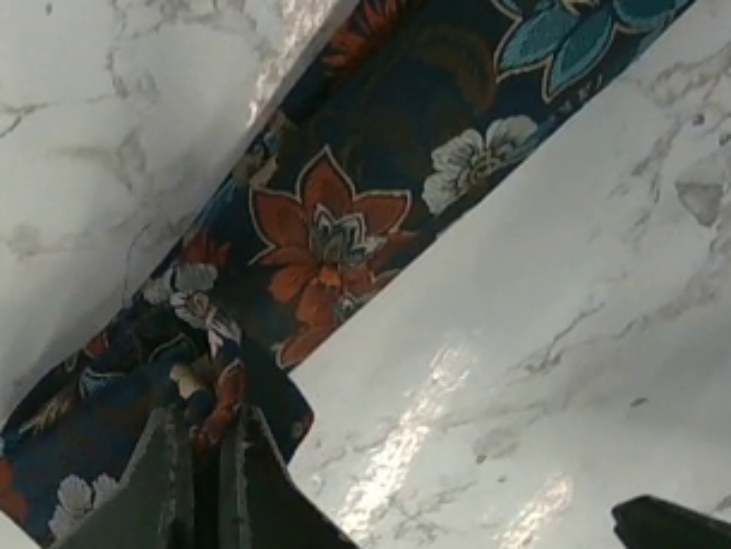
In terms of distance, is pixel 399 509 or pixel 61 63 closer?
pixel 61 63

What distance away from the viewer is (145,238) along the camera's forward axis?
188 millimetres

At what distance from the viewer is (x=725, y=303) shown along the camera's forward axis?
0.233 meters

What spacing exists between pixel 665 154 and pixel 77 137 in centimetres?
11.7

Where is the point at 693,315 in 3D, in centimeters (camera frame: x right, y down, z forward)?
(7.6, 1.0, 23.4)

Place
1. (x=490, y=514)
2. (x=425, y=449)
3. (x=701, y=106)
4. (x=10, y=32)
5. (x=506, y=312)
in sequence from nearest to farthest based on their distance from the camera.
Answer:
1. (x=10, y=32)
2. (x=701, y=106)
3. (x=506, y=312)
4. (x=425, y=449)
5. (x=490, y=514)

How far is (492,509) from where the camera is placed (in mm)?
273

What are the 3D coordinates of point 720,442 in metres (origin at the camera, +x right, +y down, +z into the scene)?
(0.095, 0.046, 0.271)

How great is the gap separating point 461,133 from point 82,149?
2.72 inches

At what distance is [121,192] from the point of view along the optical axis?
180 millimetres

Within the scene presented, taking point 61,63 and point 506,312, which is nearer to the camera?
point 61,63

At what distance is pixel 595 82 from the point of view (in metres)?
0.167

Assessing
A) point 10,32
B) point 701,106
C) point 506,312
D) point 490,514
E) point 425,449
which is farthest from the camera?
point 490,514

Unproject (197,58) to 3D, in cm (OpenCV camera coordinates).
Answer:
(-3.0, -3.8, 16.5)

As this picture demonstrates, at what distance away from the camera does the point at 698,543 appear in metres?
0.226

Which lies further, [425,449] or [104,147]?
[425,449]

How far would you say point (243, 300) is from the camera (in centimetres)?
18.6

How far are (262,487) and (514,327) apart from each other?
129mm

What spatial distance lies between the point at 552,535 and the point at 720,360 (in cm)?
7.7

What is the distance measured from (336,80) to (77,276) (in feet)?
0.226

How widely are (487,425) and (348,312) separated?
66 mm

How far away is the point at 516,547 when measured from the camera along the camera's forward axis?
289mm

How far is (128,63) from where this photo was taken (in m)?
0.163
